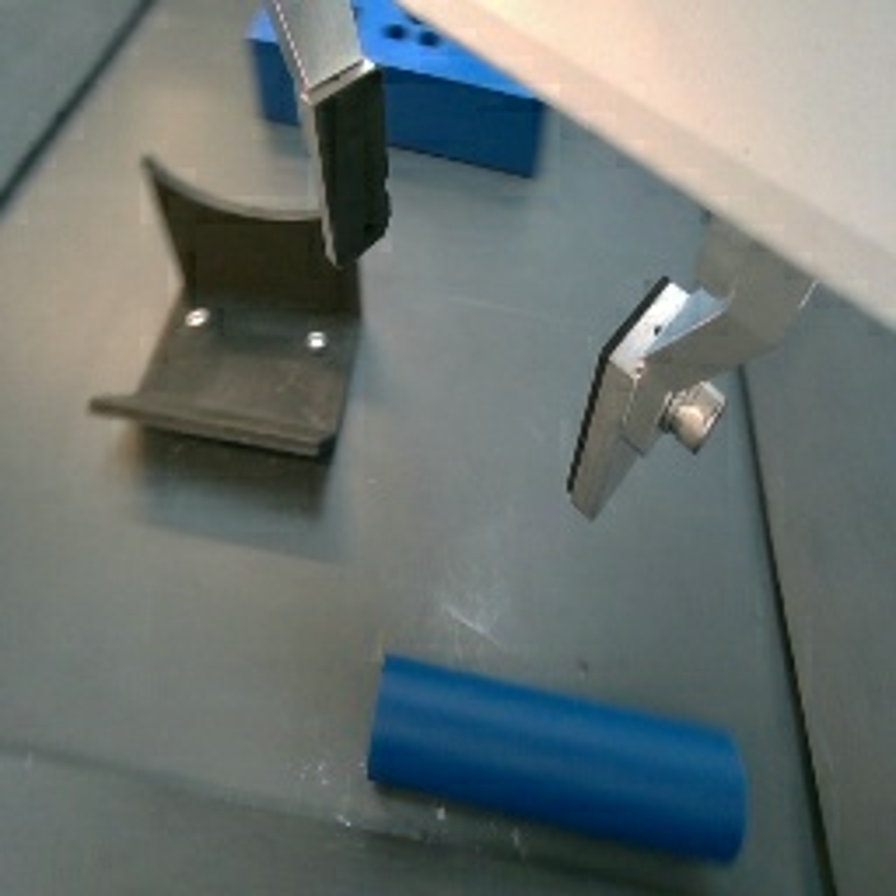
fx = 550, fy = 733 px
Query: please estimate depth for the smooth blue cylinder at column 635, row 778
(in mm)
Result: 213 millimetres
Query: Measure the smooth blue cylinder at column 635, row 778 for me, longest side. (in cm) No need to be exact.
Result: 15 centimetres
